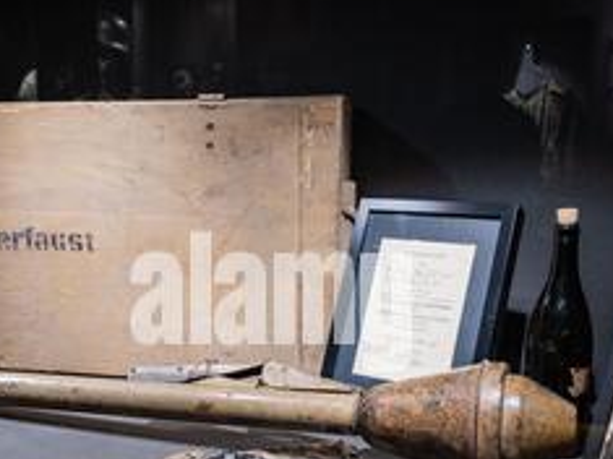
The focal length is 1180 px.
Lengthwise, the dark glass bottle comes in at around 0.3 m.
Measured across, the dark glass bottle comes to 0.1 m.
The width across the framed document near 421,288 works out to 0.3 m.
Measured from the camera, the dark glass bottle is 1.7 m away.
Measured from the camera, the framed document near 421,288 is 1.7 m away.
